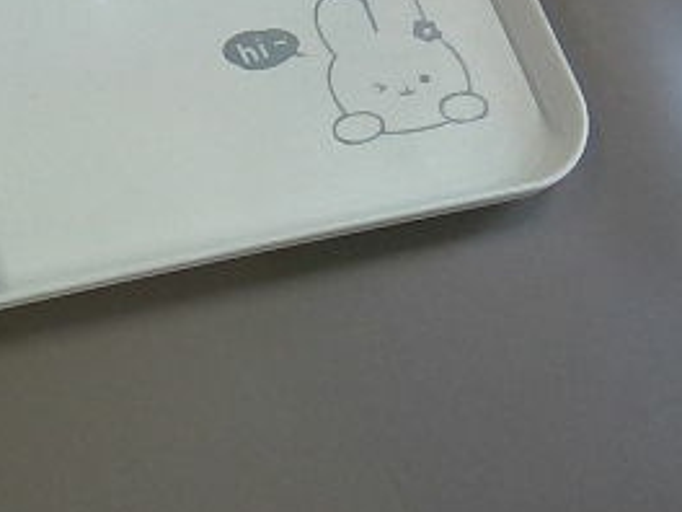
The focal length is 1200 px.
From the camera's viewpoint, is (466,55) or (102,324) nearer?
(102,324)

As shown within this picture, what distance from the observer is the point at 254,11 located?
1.438ft

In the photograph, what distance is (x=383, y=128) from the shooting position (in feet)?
1.417

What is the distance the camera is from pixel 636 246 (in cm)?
44.2

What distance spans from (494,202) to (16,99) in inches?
6.54

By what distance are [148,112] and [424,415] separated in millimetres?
137

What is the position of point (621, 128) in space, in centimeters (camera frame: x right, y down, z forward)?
(10.0, -4.6, 46.3)

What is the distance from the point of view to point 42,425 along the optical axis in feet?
1.156

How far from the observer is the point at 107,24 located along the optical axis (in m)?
0.419

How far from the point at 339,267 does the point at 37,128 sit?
111 mm

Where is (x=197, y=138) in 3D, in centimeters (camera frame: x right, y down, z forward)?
(-4.9, -4.0, 40.9)

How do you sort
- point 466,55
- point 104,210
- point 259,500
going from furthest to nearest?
point 466,55 → point 104,210 → point 259,500

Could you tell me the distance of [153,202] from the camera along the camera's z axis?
393 mm

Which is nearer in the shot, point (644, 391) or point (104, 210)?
point (104, 210)

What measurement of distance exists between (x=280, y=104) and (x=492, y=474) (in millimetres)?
144

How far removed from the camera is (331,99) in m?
0.431

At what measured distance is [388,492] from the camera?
375 mm

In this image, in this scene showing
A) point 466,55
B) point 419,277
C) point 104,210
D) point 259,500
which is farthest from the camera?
point 466,55

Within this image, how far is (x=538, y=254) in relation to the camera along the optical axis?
429 mm

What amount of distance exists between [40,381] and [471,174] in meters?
0.169

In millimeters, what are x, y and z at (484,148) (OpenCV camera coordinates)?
(50, -37, 440)

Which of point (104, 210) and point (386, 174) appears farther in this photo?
point (386, 174)
